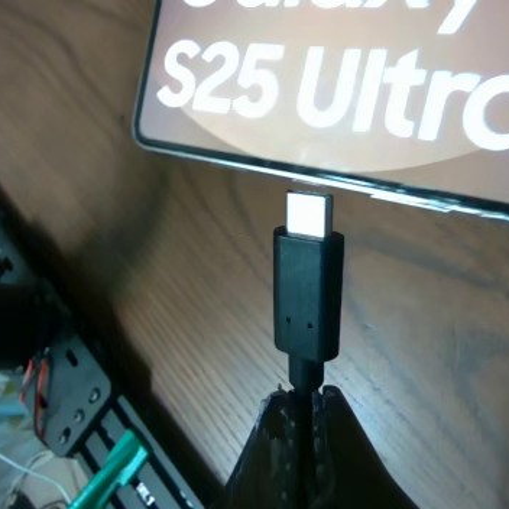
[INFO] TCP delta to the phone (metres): 0.019 to the right, 0.063 up, 0.002 forward
